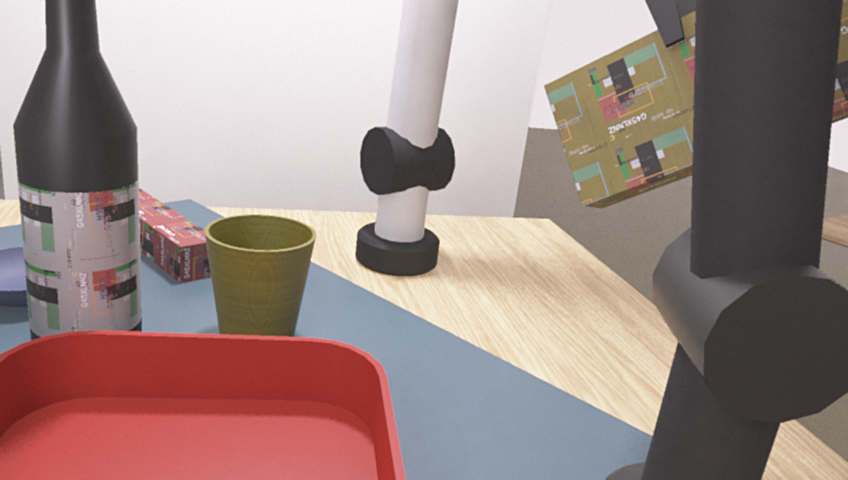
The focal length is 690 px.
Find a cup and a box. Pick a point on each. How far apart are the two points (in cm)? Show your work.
Cup: at (259, 276), depth ≈ 54.6 cm
Box: at (172, 241), depth ≈ 68.6 cm
Offset in the image plane ≈ 12.2 cm
Depth offset = 68.6 - 54.6 = 14.0 cm
Distance = sqrt(offset in the image plane^2 + depth offset^2) = sqrt(12.2^2 + 14.0^2) = 18.6 cm
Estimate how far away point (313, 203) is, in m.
1.117
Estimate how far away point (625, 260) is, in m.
2.760
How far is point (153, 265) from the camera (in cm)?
72.2
